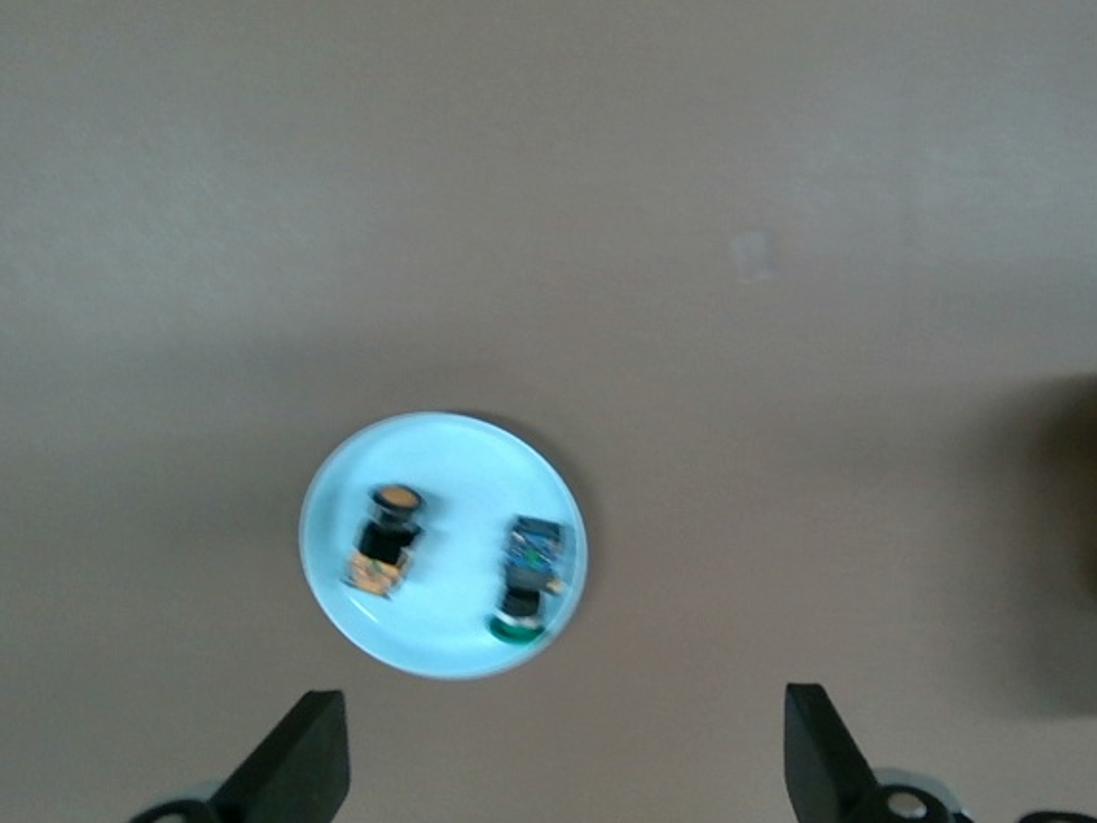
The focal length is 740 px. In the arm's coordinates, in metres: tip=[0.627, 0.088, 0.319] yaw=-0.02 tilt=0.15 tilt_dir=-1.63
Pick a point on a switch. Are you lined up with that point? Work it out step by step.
Switch: at (385, 540)
Spot straight below the gripper: (605, 400)
Error right in the image ≈ -0.143 m
Error up in the image ≈ -0.083 m
Image right, in the arm's axes = (cos(yaw), sin(yaw)) = (cos(-0.02), sin(-0.02)) = (1.000, -0.020)
Image up, in the arm's axes = (-sin(yaw), cos(yaw)) = (0.020, 1.000)
Move = error right * image right + error up * image up = -0.143 * (1.000, -0.020) + (-0.083) * (0.020, 1.000) = (-0.145, -0.080) m
Target = tip + move = (0.627, 0.088) + (-0.145, -0.080) = (0.482, 0.008) m
Length of the move = sqrt((-0.145)^2 + (-0.080)^2) = 0.166 m
Lined up (within 0.02 m)? 0.166 >= 0.02, so no
